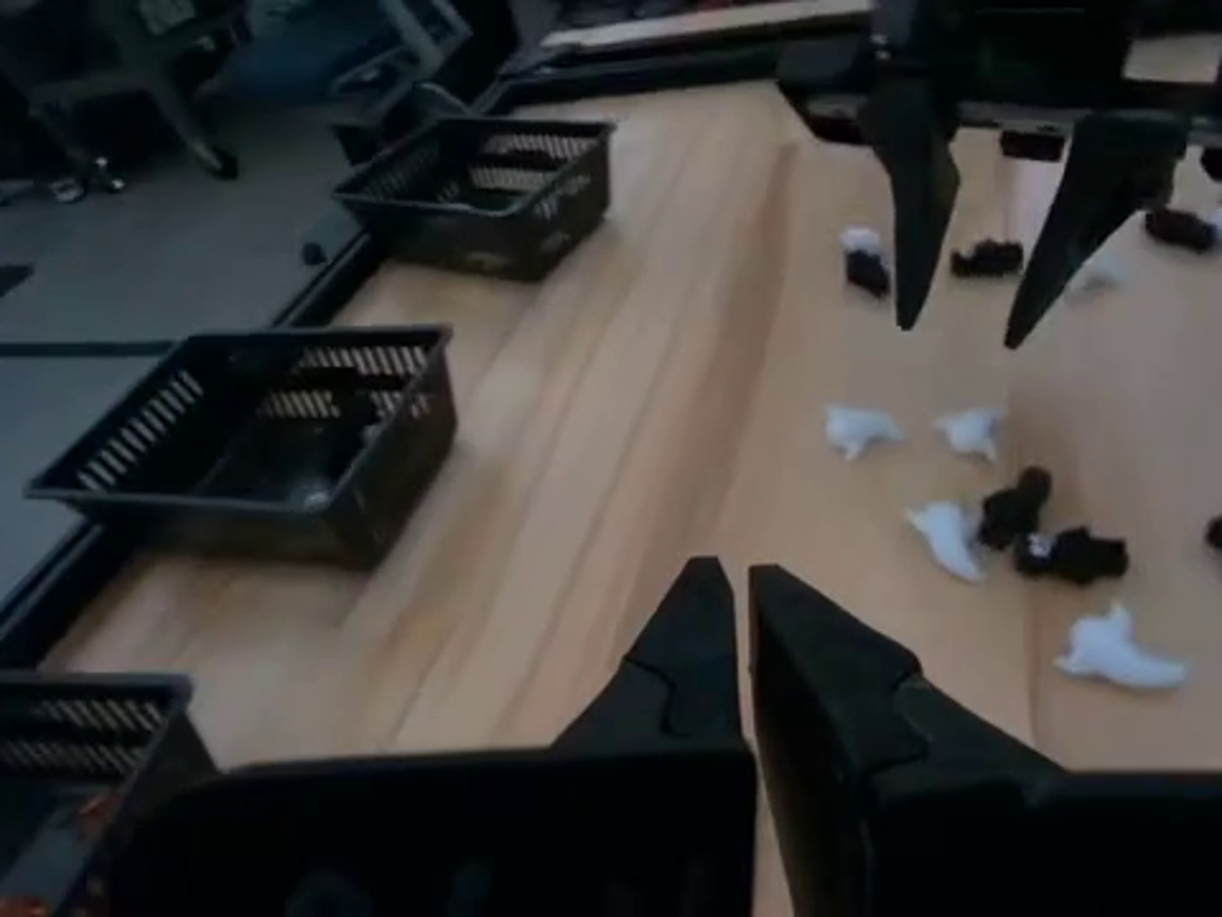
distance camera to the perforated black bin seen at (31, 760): 29cm
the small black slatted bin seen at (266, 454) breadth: 16cm
